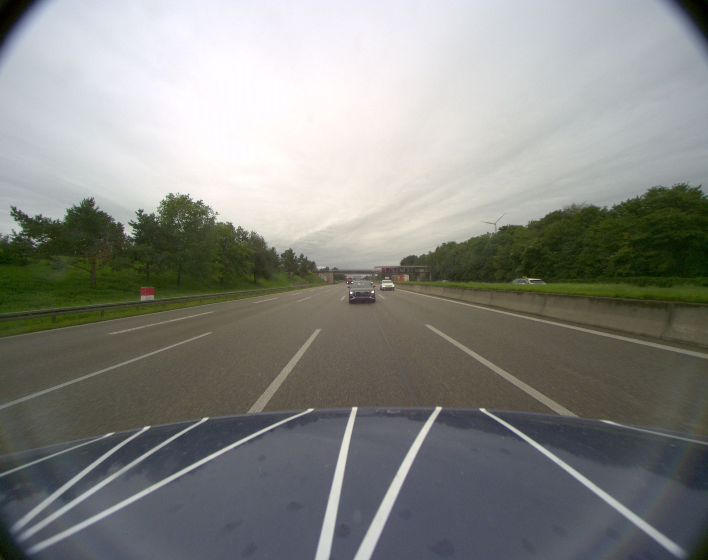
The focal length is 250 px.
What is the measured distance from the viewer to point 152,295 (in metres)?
20.0

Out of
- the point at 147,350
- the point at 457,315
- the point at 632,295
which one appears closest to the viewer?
the point at 147,350

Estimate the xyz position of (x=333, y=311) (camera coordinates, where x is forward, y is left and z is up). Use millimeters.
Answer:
(13093, 1146, -1528)

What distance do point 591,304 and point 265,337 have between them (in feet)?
31.6

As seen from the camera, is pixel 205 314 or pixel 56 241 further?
pixel 56 241

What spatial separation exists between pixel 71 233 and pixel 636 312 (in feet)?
119

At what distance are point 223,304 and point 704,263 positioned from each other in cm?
5344

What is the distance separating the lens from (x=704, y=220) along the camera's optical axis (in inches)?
1195

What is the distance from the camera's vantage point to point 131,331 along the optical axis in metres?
9.61

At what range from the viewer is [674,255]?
31.8 meters

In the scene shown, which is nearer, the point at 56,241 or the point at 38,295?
the point at 38,295

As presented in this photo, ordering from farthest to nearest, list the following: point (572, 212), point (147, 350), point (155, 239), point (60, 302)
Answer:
point (572, 212)
point (155, 239)
point (60, 302)
point (147, 350)

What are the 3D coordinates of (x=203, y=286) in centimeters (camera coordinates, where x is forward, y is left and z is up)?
(3935, 2409, -62)

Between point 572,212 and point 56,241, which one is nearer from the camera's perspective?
point 56,241

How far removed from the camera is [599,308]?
22.6ft

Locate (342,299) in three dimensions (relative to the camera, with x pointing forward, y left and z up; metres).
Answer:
(21.04, 1.07, -1.44)

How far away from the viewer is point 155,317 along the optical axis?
13452 millimetres

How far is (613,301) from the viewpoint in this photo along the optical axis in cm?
669

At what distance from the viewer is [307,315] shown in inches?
481

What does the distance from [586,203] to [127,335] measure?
7713 centimetres

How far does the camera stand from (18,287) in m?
18.6

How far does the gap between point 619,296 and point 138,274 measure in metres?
43.9

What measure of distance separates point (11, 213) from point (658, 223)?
221 feet
